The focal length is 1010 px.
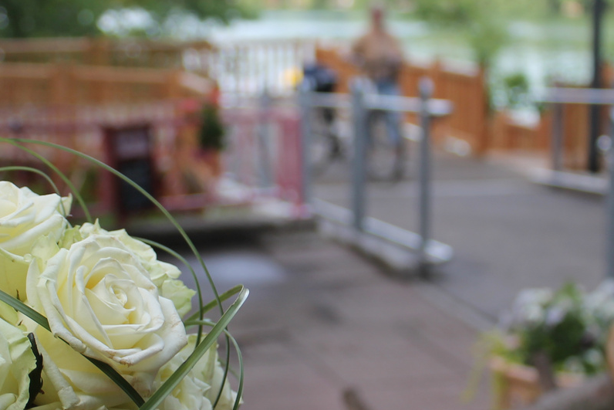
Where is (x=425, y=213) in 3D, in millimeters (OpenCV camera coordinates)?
(800, 57, 6863)

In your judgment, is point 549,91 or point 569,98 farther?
point 549,91

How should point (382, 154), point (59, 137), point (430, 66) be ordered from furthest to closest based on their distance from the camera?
point (430, 66) > point (382, 154) > point (59, 137)

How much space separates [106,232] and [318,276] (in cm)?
610

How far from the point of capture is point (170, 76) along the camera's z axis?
32.6ft

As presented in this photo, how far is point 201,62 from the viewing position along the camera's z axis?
14.0 meters

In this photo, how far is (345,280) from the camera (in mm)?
6817

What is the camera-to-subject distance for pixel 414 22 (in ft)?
59.9

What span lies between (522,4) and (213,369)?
17.8 m

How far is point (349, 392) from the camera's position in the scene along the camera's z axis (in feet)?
8.32

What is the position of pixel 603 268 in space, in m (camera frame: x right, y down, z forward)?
(1.95, 0.42, 6.73)

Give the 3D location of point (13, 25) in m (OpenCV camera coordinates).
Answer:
(-4.52, -2.75, 15.33)

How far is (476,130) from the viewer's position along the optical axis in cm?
1252

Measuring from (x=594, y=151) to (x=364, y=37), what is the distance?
281 centimetres

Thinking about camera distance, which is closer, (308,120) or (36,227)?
(36,227)

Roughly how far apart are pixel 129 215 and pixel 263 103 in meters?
1.97

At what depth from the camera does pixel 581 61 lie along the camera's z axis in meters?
13.8

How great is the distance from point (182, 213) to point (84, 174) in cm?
81

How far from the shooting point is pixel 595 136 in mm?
9614

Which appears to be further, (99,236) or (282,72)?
(282,72)

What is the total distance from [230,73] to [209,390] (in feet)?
44.9

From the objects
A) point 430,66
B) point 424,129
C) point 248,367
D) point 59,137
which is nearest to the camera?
point 248,367

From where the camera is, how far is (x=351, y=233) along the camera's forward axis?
25.6 feet
